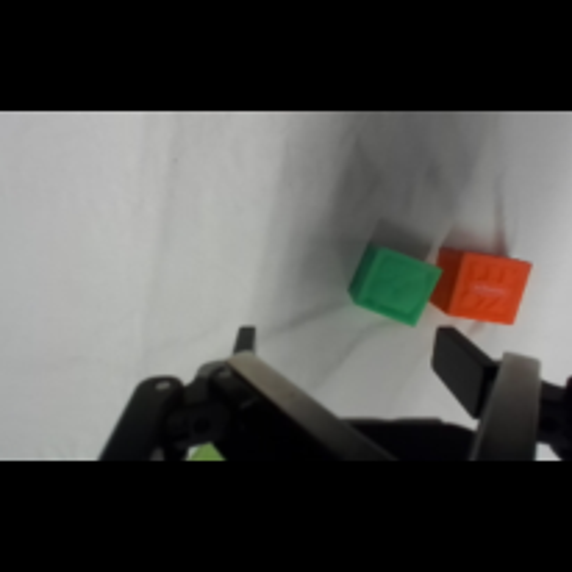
camera depth of the spot at pixel column 492, row 181 ... 31.8 cm.
the spot at pixel column 65, row 242 camera range ... 35.1 cm.
the spot at pixel column 298, row 320 camera range ... 35.3 cm.
